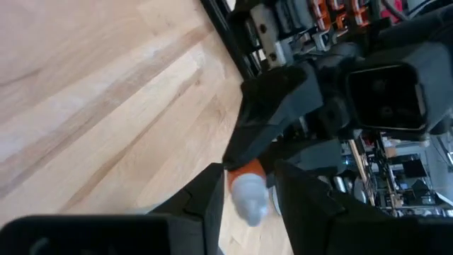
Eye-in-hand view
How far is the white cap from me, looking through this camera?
11 cm
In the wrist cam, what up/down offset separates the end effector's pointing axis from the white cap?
Down by 1 cm
